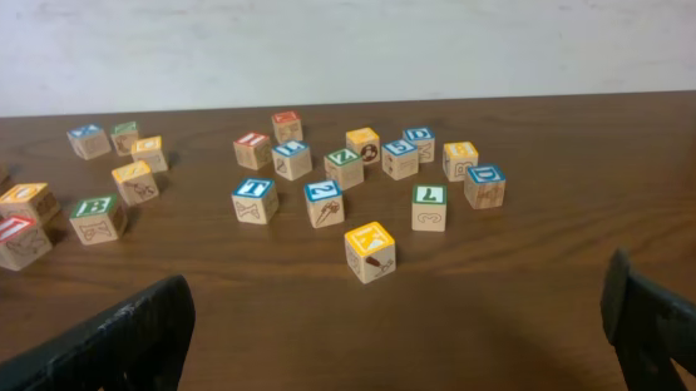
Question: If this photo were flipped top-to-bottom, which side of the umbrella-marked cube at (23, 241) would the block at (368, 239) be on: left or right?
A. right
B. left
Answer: A

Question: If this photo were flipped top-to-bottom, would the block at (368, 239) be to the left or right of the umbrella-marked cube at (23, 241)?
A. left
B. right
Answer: B

